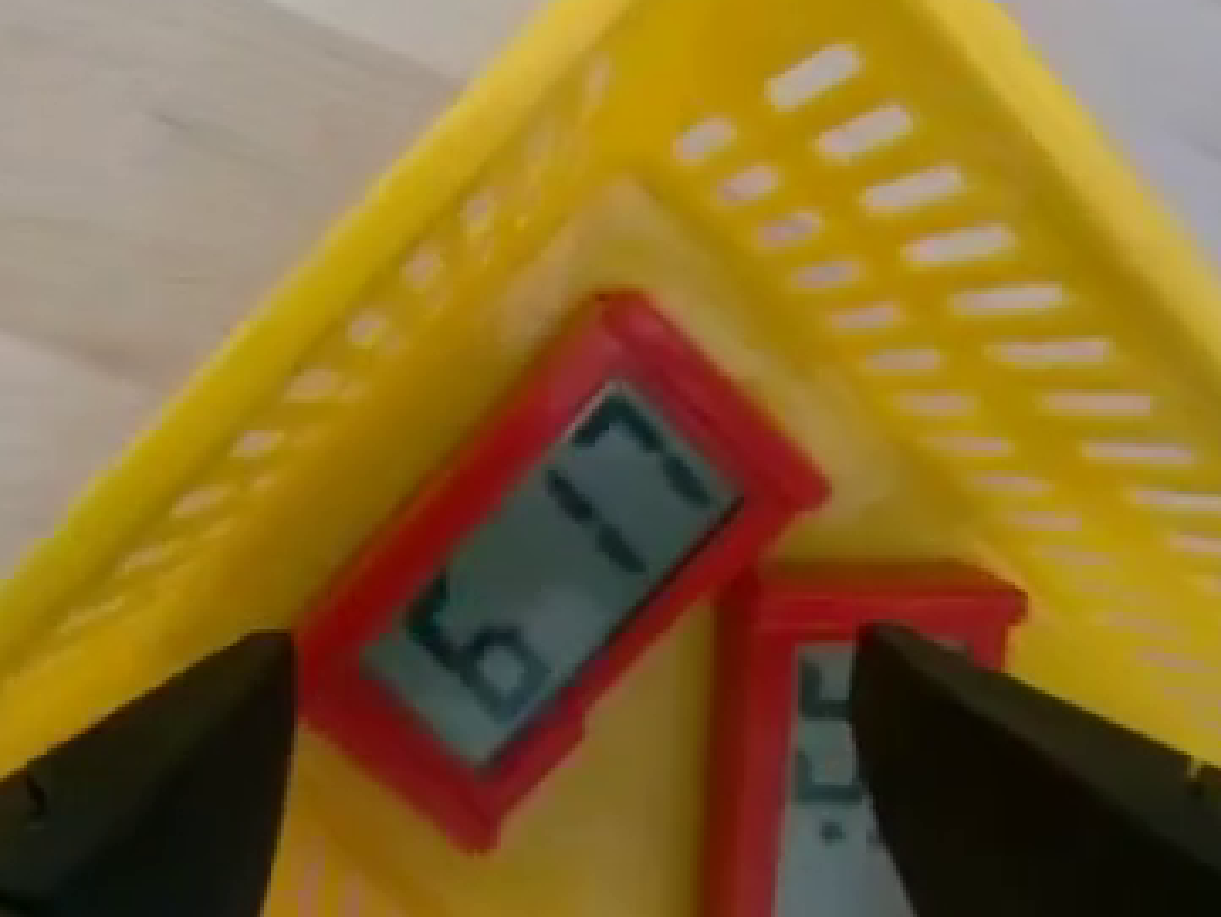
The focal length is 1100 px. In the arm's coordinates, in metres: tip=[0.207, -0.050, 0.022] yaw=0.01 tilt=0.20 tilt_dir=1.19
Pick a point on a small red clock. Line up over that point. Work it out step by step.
Small red clock: pixel (627, 482)
Spot straight below the gripper: (559, 619)
Offset right in the image ≈ 0.007 m
Offset up in the image ≈ 0.016 m
Image right, in the arm's axes = (cos(yaw), sin(yaw)) = (cos(0.01), sin(0.01)) = (1.000, 0.010)
Image up, in the arm's axes = (-sin(yaw), cos(yaw)) = (-0.010, 1.000)
Move = offset right * image right + offset up * image up = 0.007 * (1.000, 0.010) + 0.016 * (-0.010, 1.000) = (0.007, 0.016) m
Goal = tip + move = (0.207, -0.050) + (0.007, 0.016) = (0.214, -0.034) m
Length of the move = sqrt(0.007^2 + 0.016^2) = 0.017 m
Lined up already (within 0.02 m)? 0.017 < 0.02, so yes
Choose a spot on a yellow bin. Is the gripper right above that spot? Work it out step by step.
Yellow bin: pixel (776, 86)
Spot straight below the gripper: (559, 619)
Offset right in the image ≈ 0.017 m
Offset up in the image ≈ 0.057 m
Image right, in the arm's axes = (cos(yaw), sin(yaw)) = (cos(0.01), sin(0.01)) = (1.000, 0.010)
Image up, in the arm's axes = (-sin(yaw), cos(yaw)) = (-0.010, 1.000)
Move = offset right * image right + offset up * image up = 0.017 * (1.000, 0.010) + 0.057 * (-0.010, 1.000) = (0.016, 0.057) m
Goal = tip + move = (0.207, -0.050) + (0.016, 0.057) = (0.223, 0.007) m
Length of the move = sqrt(0.016^2 + 0.057^2) = 0.059 m
Lined up (within 0.02 m)? 0.059 >= 0.02, so no
